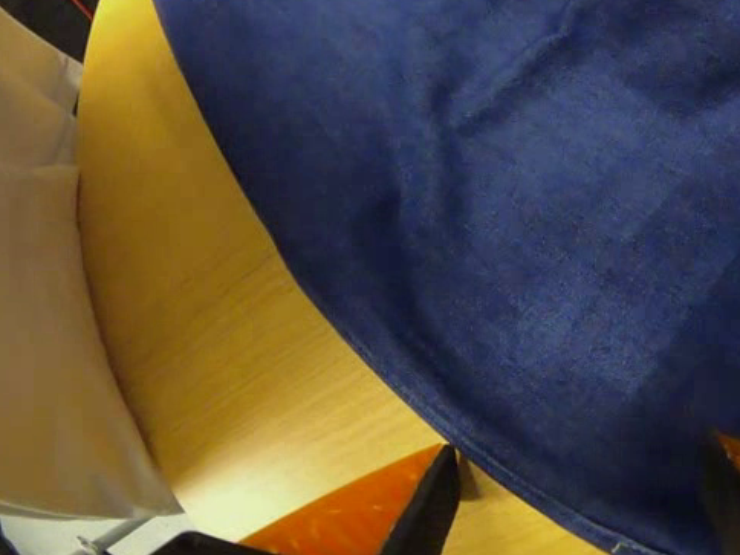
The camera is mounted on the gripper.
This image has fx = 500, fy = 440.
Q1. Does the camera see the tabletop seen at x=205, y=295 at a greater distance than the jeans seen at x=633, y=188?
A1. Yes

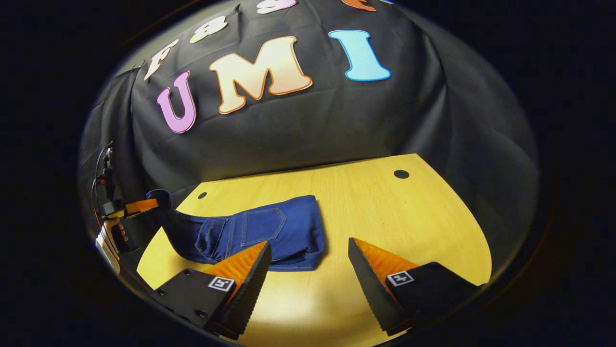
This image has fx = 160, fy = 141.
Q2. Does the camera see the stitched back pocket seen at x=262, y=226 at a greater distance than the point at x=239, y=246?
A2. Yes

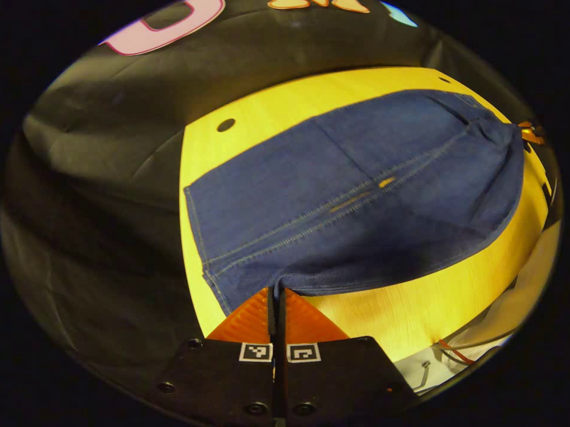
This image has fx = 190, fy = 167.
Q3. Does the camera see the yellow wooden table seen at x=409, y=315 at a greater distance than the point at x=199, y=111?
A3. No

